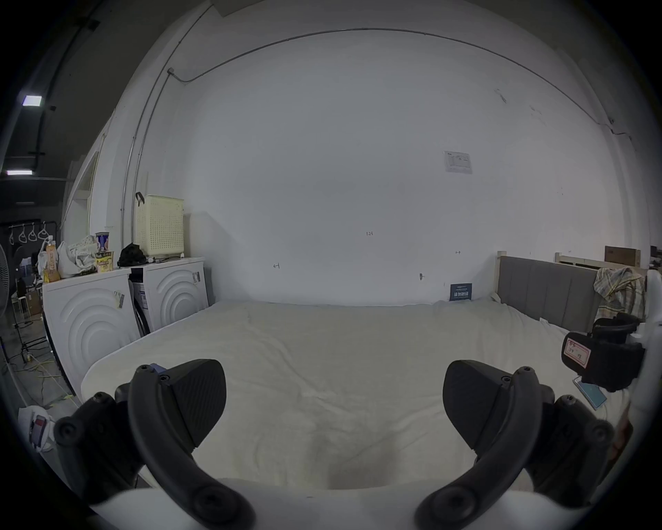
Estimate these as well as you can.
Tell me if the surface at (275, 224) is nearer to the camera than 210 centimetres. Write 1 for yes and 0 for no.

1

What distance separates the surface at (310, 233) from the camera? In centimetres, please.

129.0

Between the surface at (158, 271) and the surface at (252, 143), what's the distance? In centimetres, please.

115.6

Can you tell me whether the surface at (390, 430) or the surface at (417, 195) is closer to the camera?

surface at (390, 430)

Please tell me the depth of the surface at (158, 271) as seen from the camera. In centimetres, please.

88.5

